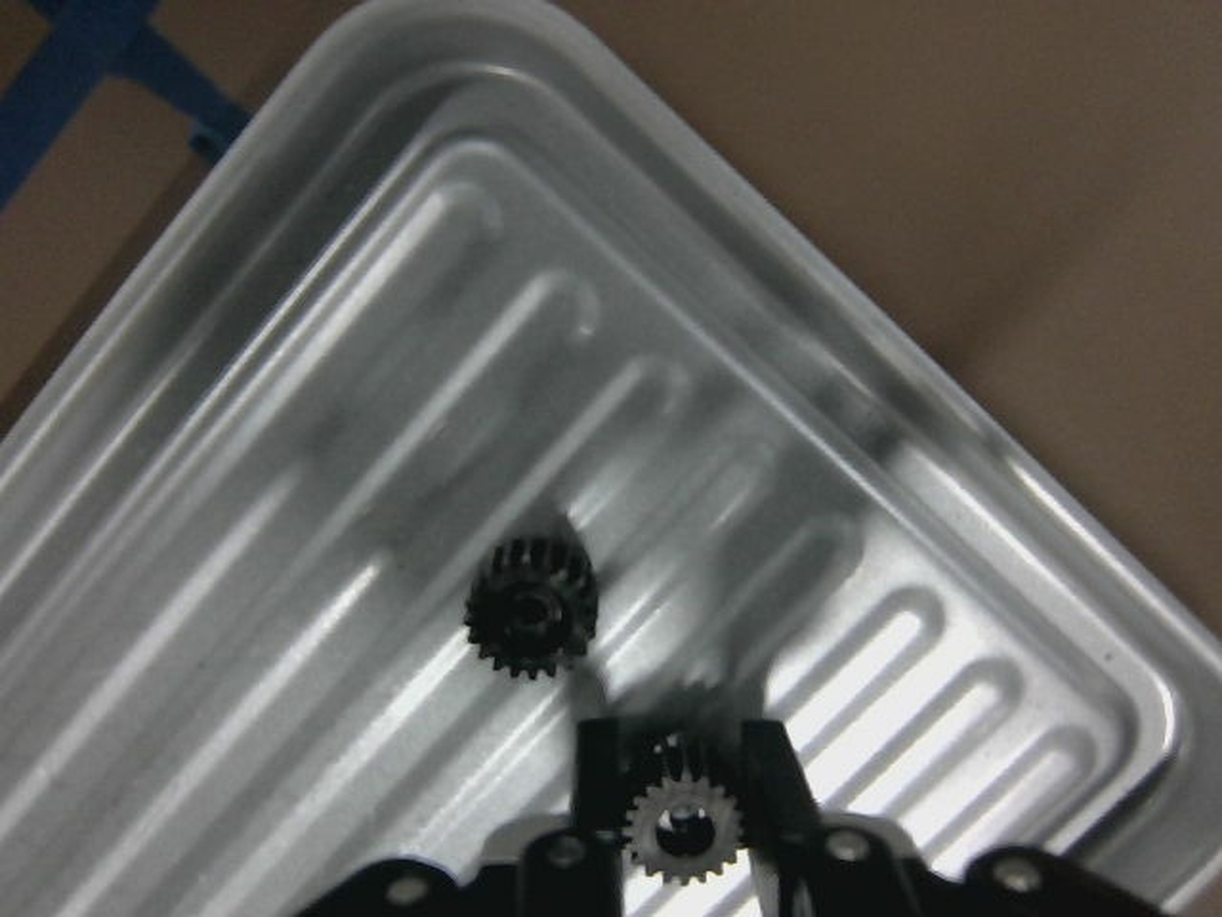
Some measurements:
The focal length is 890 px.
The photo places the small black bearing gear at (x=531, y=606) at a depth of 5.6 inches.
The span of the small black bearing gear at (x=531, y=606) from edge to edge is 0.8 inches.
